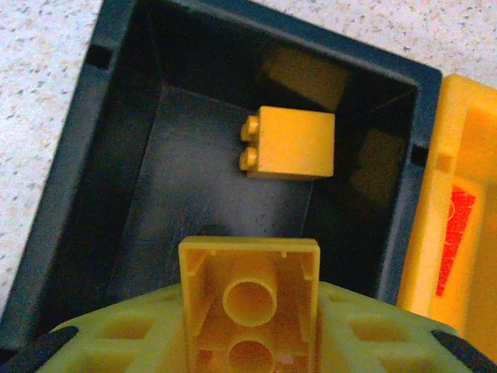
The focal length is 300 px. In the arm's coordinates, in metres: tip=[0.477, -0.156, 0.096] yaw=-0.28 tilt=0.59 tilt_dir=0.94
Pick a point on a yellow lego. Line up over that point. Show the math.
Yellow lego: at (249, 299)
Spot straight below the gripper: (252, 297)
Offset right in the image ≈ -0.003 m
Offset up in the image ≈ 0.003 m
Image right, in the arm's axes = (cos(yaw), sin(yaw)) = (cos(-0.28), sin(-0.28)) = (0.961, -0.276)
Image up, in the arm's axes = (-sin(yaw), cos(yaw)) = (0.276, 0.961)
Move = offset right × image right + offset up × image up = -0.003 × (0.961, -0.276) + 0.003 × (0.276, 0.961) = (-0.002, 0.004) m
New position = tip + move = (0.477, -0.156) + (-0.002, 0.004) = (0.475, -0.152) m
Length of the move = √((-0.002)² + 0.004²) = 0.004 m
Lined up already (within 0.02 m)? 0.004 < 0.02, so yes
